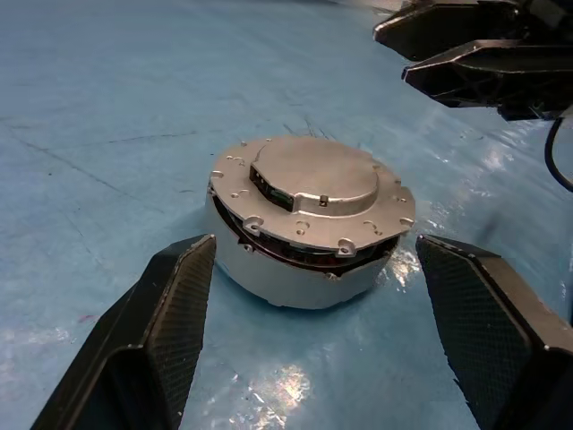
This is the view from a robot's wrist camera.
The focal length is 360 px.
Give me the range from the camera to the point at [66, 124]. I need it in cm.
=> 21.3 centimeters
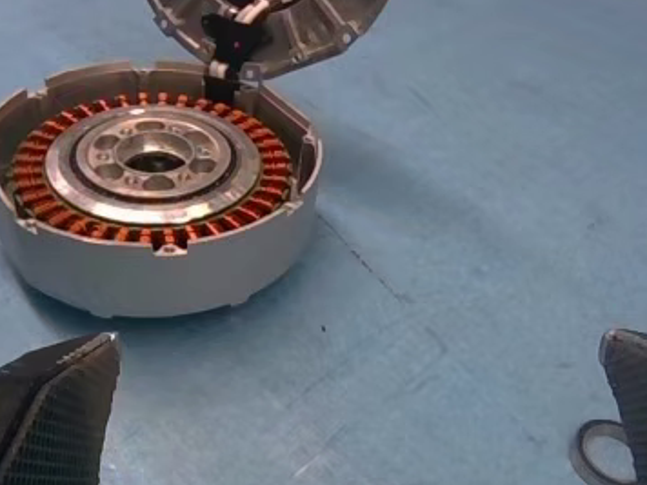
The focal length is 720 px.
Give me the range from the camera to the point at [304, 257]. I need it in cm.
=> 22.3 centimeters
